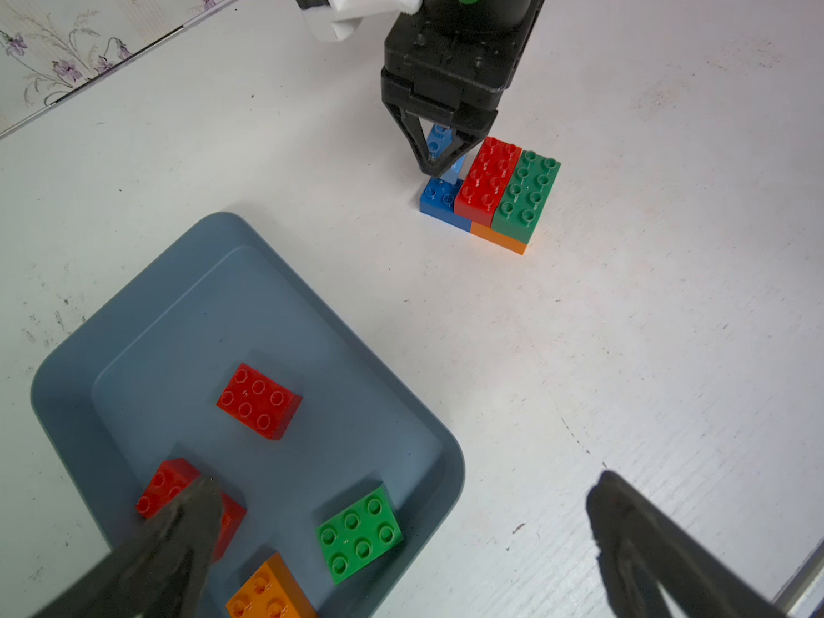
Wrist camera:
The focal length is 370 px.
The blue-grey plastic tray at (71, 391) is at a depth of 287mm.
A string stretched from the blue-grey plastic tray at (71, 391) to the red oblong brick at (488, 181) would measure 356mm.
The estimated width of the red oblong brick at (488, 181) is 32mm.
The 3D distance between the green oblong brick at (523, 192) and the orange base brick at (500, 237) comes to 38mm.
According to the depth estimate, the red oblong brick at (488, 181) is 291mm from the camera.
